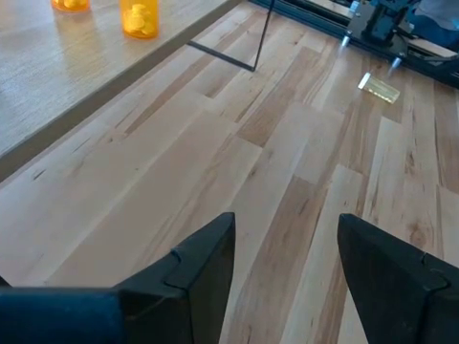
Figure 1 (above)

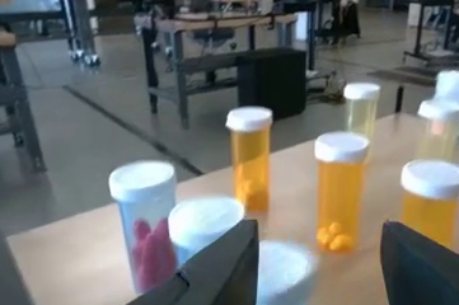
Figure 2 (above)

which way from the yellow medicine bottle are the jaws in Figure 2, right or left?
left
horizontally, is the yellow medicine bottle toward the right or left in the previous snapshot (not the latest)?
left
